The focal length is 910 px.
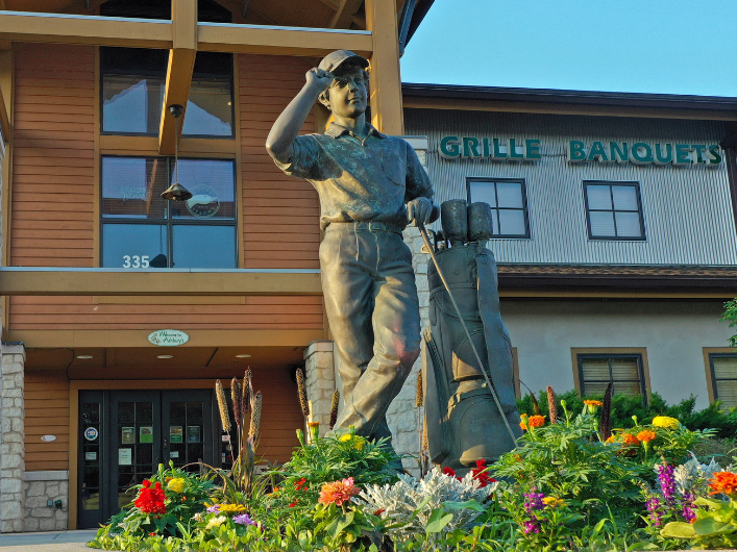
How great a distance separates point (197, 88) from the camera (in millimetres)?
14547

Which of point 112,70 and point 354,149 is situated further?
point 112,70

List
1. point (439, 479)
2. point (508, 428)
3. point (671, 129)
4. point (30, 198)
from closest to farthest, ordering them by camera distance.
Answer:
point (439, 479) < point (508, 428) < point (30, 198) < point (671, 129)

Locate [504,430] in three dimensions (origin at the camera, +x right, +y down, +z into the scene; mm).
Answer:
(732, 836, 4921)

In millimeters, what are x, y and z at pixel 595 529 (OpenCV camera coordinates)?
(823, 919, 3304)

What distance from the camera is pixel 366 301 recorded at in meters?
4.90

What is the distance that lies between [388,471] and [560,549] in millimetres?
989

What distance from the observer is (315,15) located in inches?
589

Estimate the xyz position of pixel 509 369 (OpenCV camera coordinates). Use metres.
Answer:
(0.79, 0.52, 5.09)

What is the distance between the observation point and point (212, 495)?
5.51 meters

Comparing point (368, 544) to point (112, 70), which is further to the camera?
point (112, 70)

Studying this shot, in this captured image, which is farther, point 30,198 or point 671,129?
point 671,129

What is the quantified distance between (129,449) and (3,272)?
4.84 meters

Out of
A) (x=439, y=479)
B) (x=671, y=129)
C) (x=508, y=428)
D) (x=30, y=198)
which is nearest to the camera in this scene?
(x=439, y=479)

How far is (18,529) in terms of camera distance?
12.8m

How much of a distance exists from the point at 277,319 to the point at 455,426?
30.0 ft

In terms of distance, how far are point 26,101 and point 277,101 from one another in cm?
386

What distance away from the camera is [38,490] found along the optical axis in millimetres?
13856

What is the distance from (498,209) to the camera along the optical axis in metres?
15.6

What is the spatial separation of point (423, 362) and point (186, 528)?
1640mm

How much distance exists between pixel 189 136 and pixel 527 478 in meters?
11.3

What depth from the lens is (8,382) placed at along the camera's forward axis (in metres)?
12.5

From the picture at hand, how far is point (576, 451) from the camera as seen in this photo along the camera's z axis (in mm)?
3660
